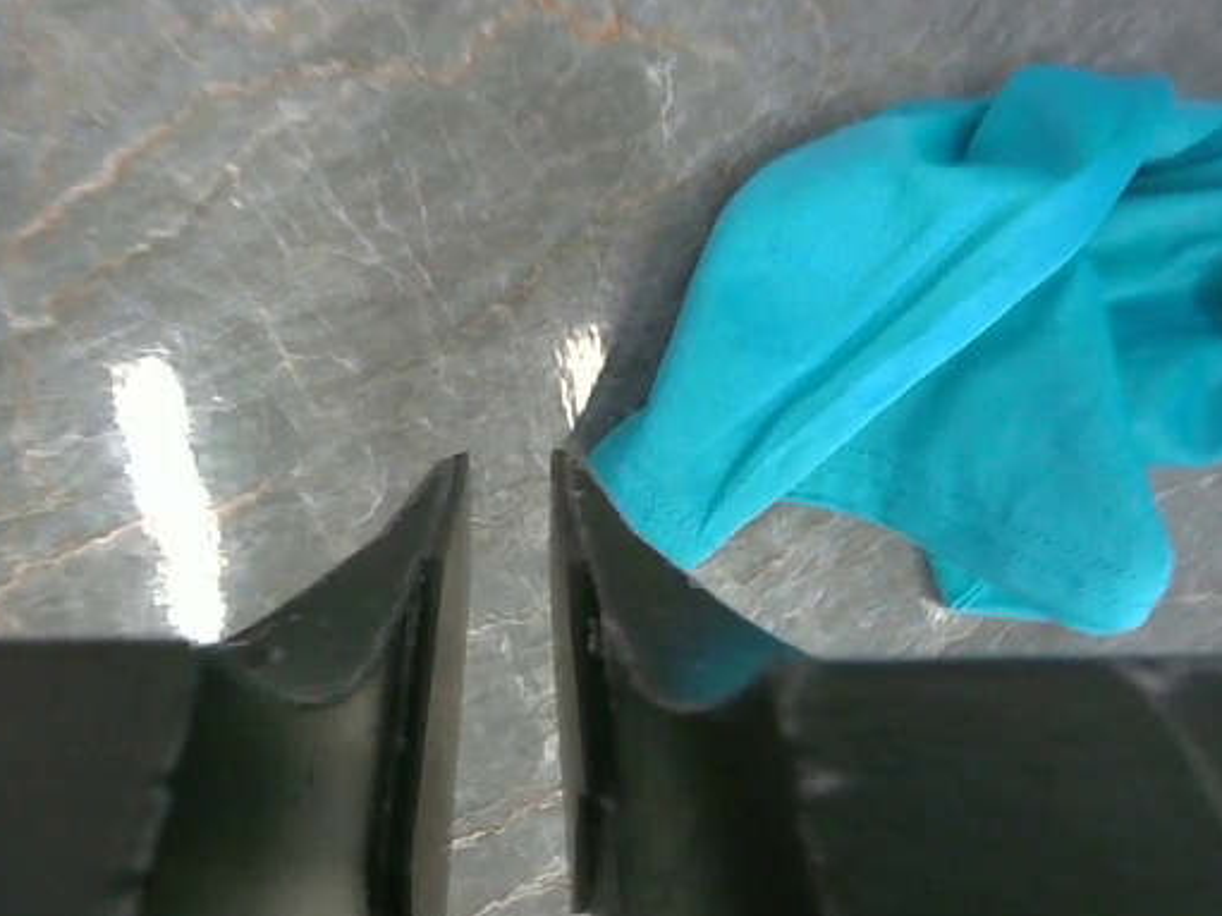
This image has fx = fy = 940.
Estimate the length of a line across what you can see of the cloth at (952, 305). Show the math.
True span ≈ 13.1 cm
Endpoints: (914, 541), (985, 102)
Span in pixels = √((985 − 914)² + (541 − 102)²) = 445 px
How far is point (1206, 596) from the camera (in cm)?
33.4
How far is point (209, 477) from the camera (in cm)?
26.2
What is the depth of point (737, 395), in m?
0.26
